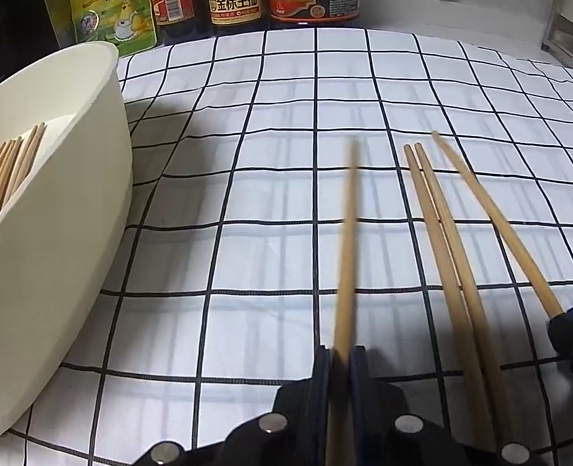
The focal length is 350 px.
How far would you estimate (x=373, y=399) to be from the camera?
83mm

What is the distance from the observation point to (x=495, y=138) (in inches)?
7.97

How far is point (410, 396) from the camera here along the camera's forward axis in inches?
4.34

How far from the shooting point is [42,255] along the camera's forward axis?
0.323 feet

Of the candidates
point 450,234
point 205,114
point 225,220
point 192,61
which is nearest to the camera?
point 450,234

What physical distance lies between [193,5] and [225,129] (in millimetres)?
231

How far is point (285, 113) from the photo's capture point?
23.1 centimetres

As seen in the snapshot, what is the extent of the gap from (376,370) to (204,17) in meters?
0.41

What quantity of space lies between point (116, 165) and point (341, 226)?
112 millimetres

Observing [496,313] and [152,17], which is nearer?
[496,313]

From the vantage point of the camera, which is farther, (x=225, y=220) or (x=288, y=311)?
(x=225, y=220)

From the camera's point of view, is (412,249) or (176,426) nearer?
(176,426)

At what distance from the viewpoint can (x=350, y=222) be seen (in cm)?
16.5

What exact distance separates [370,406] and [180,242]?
121 millimetres

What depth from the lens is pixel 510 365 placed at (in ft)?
0.36

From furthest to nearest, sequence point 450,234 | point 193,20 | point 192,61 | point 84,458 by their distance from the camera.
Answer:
1. point 193,20
2. point 192,61
3. point 450,234
4. point 84,458

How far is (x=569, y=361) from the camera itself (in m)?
0.10

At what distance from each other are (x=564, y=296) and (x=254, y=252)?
15.3 centimetres

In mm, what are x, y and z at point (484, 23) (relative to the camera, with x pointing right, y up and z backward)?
(252, 298, -351)

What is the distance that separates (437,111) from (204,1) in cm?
29.9

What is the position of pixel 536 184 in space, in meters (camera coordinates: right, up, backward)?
(0.153, 0.035, -0.173)

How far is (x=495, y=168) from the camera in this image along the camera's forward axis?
18.3cm

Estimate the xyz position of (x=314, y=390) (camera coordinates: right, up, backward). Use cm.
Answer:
(0.7, -4.4, -9.0)
